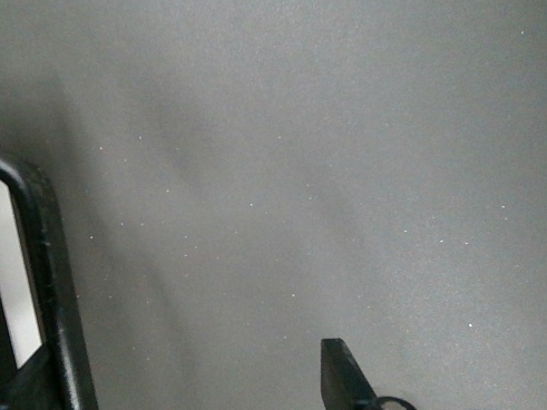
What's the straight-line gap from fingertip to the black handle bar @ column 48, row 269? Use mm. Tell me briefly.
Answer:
That's about 72 mm.
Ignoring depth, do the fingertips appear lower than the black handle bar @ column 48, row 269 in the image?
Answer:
Yes.
